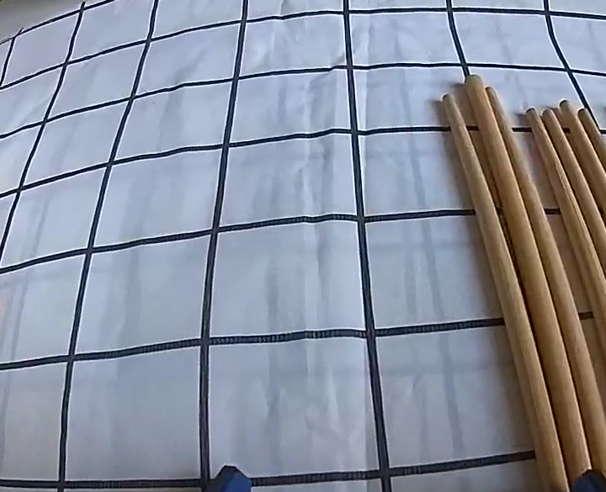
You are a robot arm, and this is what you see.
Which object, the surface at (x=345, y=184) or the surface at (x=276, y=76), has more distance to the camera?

surface at (x=276, y=76)

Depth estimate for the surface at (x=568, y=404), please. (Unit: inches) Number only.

4.6

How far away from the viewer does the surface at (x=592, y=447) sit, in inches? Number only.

4.4

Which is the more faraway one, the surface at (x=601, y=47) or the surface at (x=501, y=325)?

surface at (x=601, y=47)

